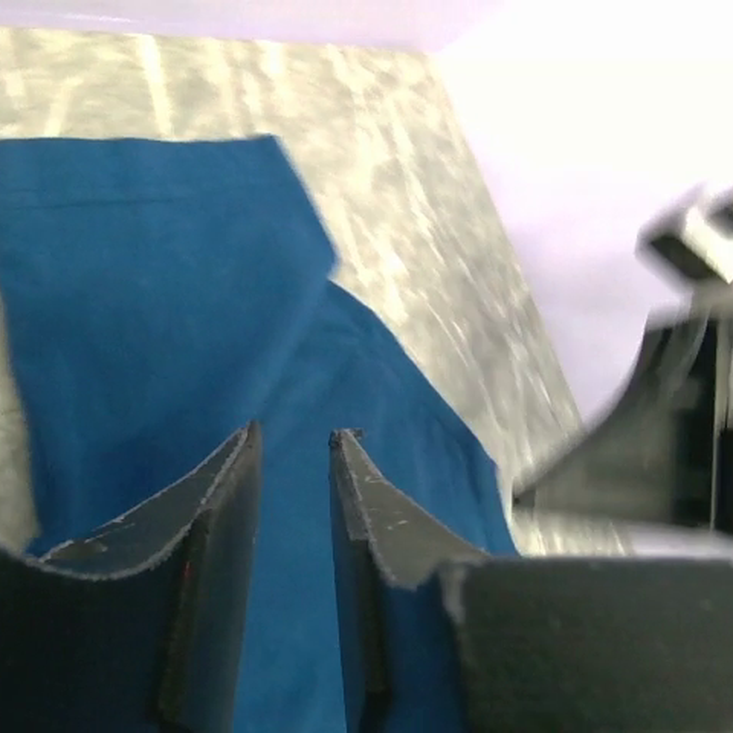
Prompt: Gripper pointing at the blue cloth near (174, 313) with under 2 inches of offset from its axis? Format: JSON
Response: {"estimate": false}

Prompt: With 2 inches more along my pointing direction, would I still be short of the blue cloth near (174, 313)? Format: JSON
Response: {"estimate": true}

